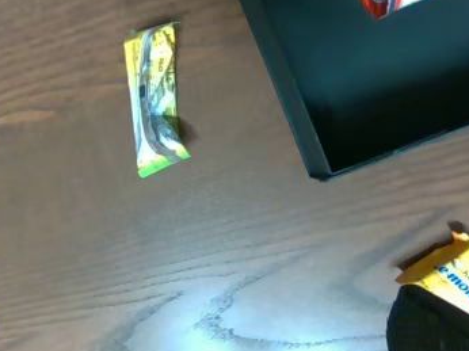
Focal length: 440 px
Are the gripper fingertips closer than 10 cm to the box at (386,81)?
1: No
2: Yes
1
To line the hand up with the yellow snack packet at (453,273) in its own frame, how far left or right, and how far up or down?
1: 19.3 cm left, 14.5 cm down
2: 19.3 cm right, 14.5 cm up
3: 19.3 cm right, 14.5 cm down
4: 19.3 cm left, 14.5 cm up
3
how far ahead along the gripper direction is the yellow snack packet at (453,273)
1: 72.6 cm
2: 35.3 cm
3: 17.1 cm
3
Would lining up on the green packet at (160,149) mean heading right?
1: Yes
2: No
2
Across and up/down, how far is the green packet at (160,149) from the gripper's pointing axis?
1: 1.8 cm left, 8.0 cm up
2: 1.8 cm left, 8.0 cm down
2
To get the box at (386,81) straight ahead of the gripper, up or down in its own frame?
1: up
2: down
2
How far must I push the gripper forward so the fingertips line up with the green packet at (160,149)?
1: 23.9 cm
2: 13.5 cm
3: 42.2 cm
1
